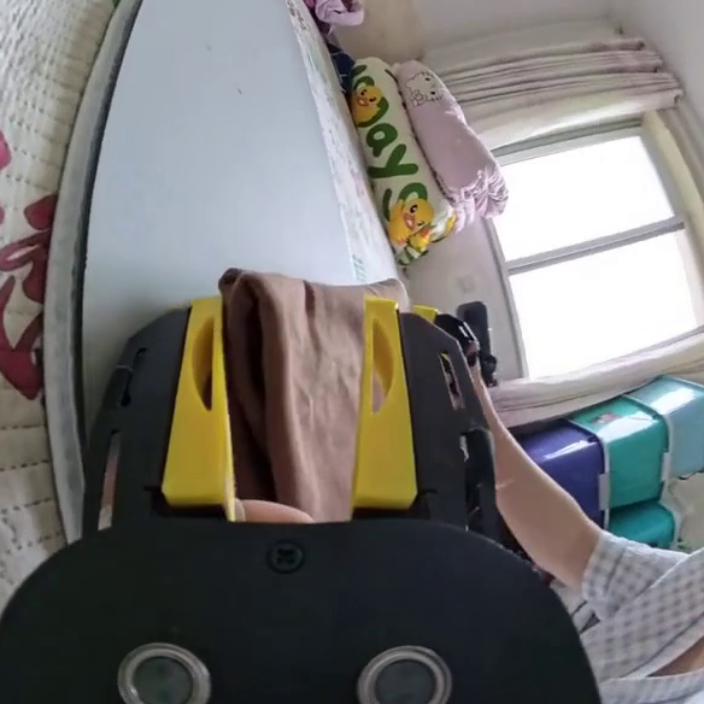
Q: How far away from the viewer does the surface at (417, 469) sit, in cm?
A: Around 7.5 cm.
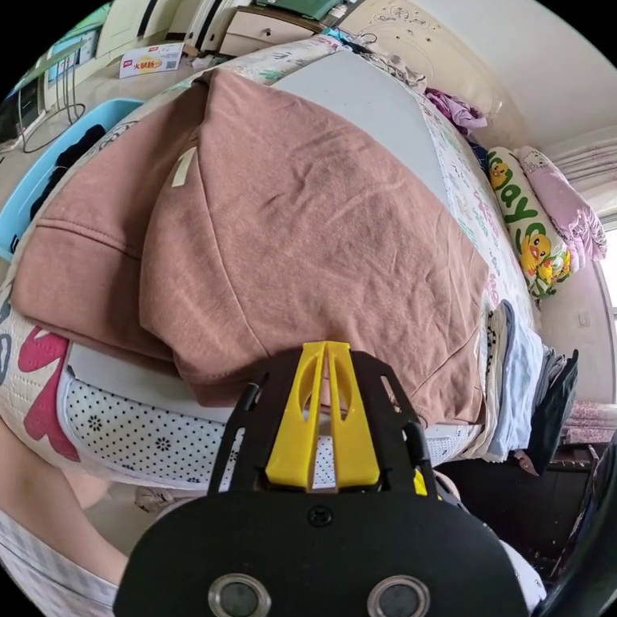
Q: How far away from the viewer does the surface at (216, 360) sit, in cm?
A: Around 12.5 cm.
